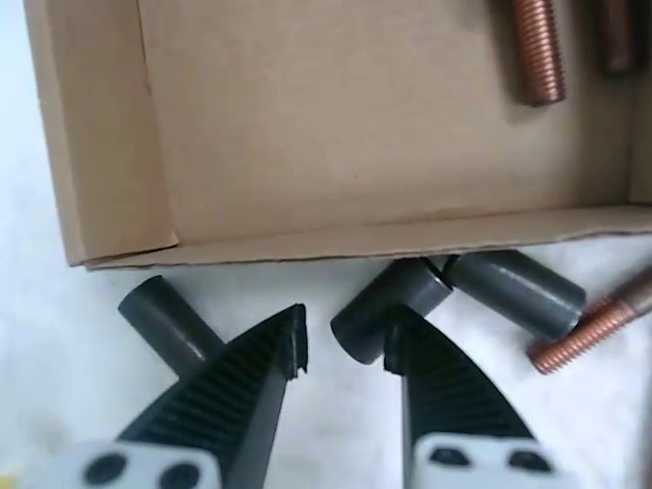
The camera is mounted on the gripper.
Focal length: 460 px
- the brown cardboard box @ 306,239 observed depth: 13.2 cm
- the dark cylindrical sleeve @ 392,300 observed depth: 13.5 cm
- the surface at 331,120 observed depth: 14.0 cm
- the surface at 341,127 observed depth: 13.9 cm
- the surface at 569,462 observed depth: 14.0 cm
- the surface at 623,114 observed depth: 12.3 cm
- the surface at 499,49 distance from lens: 12.6 cm
